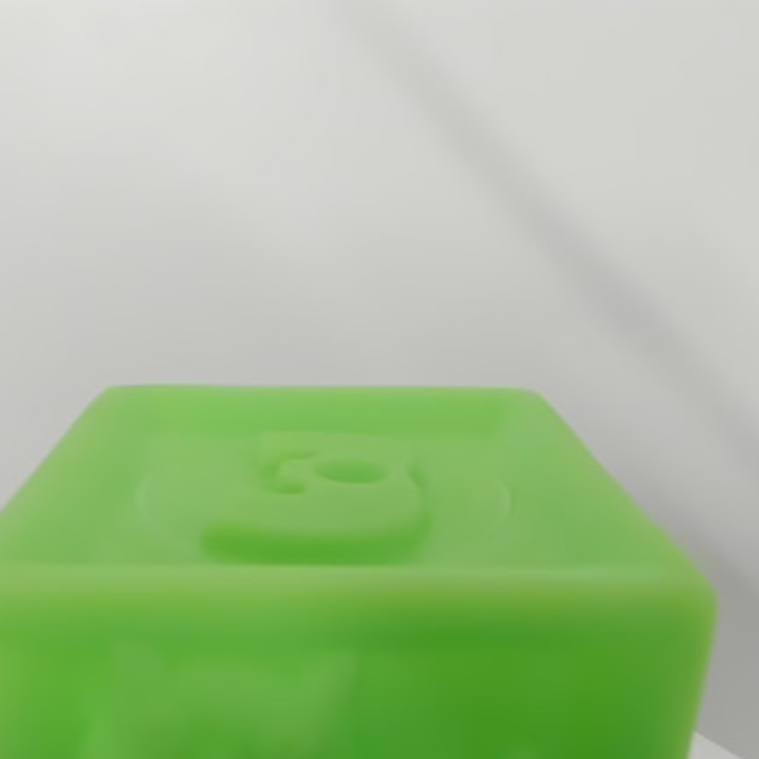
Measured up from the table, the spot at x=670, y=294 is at 0.0 cm.
